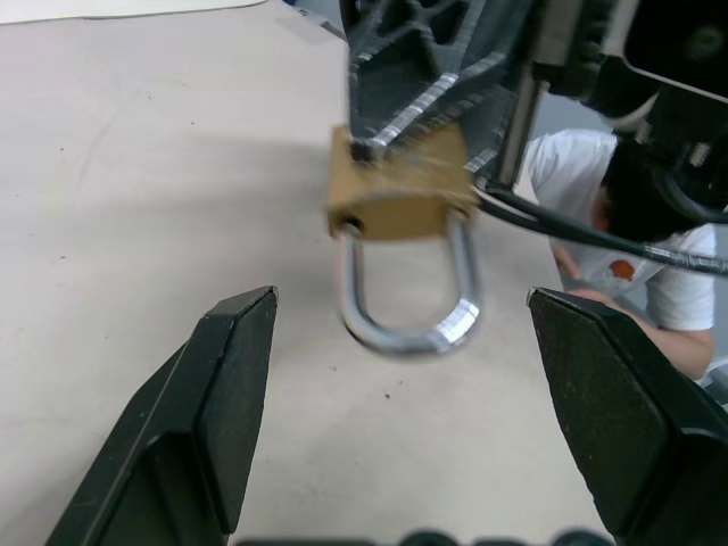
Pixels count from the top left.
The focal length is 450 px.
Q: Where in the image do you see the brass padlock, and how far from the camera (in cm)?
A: (398, 183), 8.3cm
